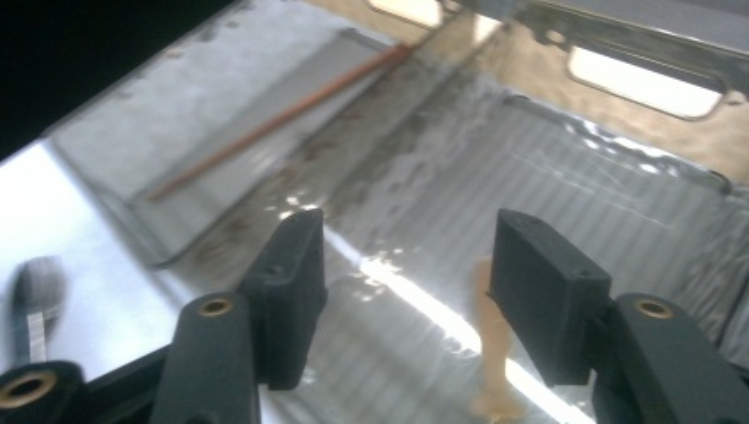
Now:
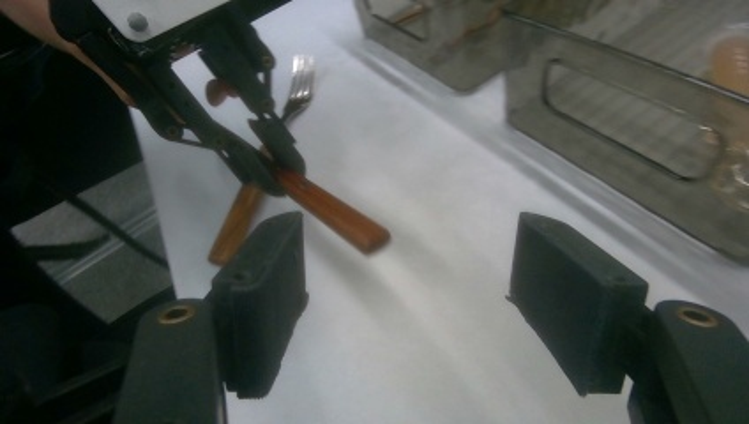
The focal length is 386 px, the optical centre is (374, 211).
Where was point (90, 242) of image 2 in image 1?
out of view
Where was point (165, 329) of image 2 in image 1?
on the gripper
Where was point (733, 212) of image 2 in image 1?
out of view
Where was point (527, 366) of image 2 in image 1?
out of view
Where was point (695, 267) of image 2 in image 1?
out of view
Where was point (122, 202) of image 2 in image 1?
out of view
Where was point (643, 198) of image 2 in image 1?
out of view
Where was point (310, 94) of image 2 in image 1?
[55, 313]
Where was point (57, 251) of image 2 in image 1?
out of view
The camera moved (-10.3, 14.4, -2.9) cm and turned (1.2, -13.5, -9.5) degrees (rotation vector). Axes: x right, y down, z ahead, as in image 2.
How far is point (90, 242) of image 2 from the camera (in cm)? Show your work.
In image 1: out of view, so can't triangulate
Estimated depth ~ 125.4 cm
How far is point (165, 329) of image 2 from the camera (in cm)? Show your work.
In image 1: it moves with the camera, so can't triangulate
Estimated depth ~ 6.1 cm
